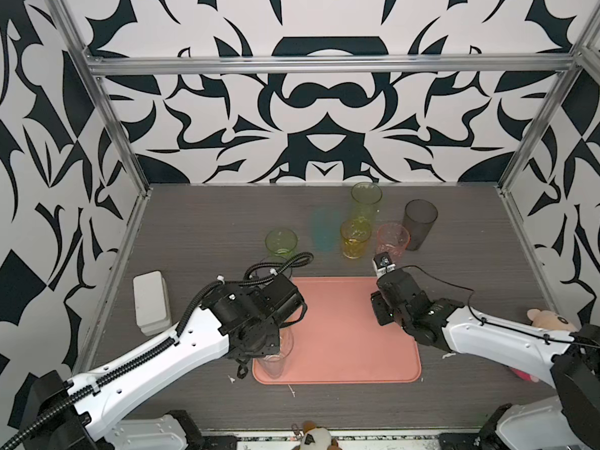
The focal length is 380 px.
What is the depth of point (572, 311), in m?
0.971
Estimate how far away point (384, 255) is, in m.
0.802
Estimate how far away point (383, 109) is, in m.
1.087
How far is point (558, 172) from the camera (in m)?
1.038
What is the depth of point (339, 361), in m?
0.866
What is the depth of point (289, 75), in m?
1.006
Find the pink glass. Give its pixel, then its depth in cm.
(394, 237), 105.0 cm
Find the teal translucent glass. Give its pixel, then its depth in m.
(326, 219), 1.050 m
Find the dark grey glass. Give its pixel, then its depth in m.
(420, 215), 0.992 m
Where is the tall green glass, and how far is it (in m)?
(365, 195), 1.046 m
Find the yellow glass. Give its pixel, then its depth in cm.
(358, 231), 105.2 cm
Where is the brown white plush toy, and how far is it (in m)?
(317, 449), 0.736 m
